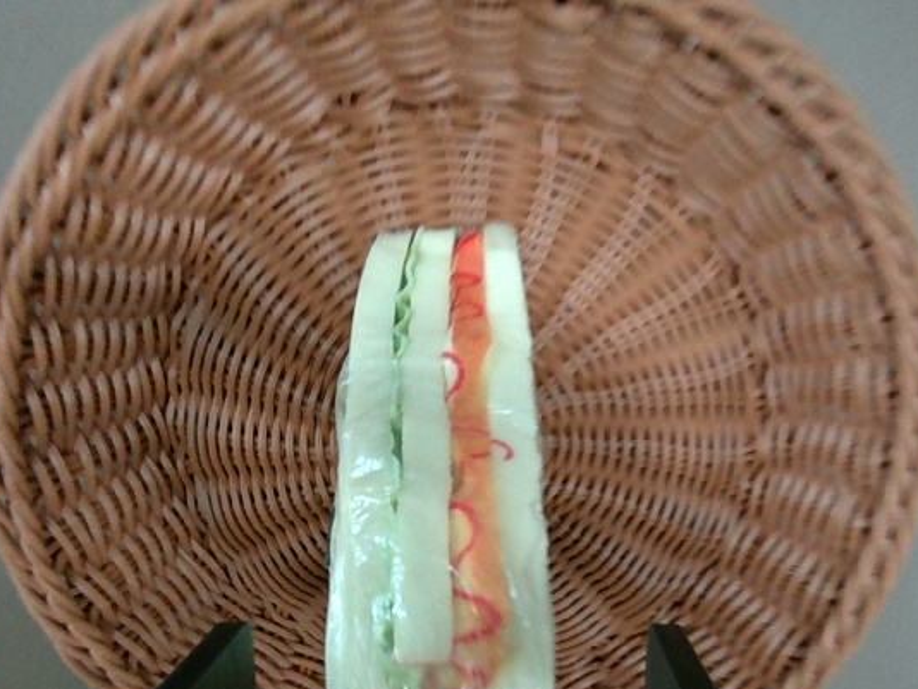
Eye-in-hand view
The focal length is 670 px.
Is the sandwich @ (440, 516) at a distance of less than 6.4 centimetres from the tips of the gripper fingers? Yes
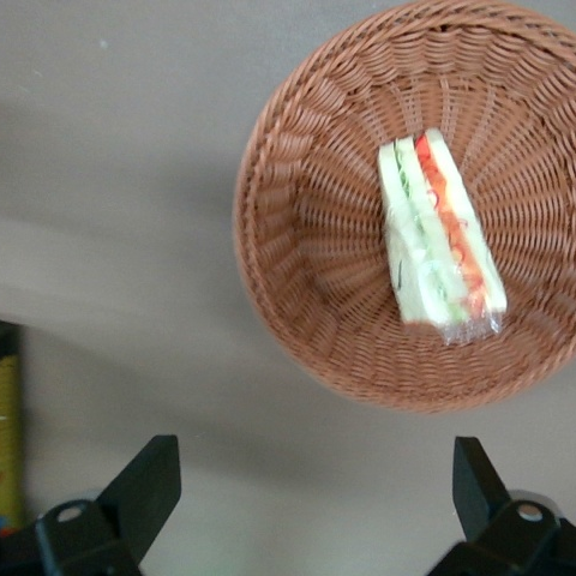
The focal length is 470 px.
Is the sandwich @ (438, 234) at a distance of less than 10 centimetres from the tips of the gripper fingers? No
